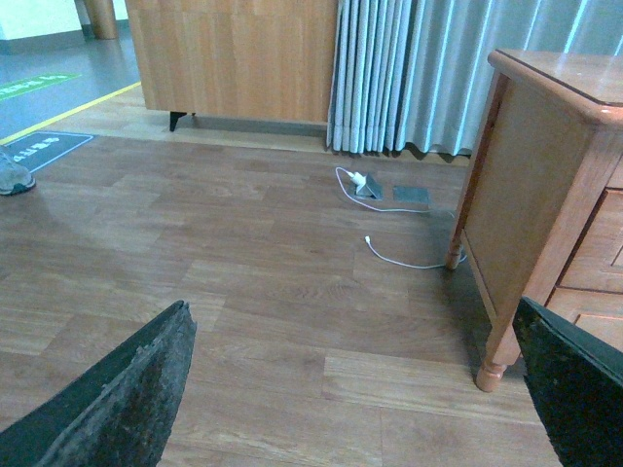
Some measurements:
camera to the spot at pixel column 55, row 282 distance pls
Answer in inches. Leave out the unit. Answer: 37.1
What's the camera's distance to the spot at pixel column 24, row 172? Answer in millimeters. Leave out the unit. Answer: 1345
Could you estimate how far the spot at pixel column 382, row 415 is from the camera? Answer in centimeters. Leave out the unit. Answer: 67.3
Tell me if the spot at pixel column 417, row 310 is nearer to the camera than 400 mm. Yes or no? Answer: No.
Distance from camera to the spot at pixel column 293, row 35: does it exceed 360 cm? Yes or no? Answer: No.
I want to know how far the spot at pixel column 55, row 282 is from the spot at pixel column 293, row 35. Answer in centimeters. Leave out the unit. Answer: 124.4
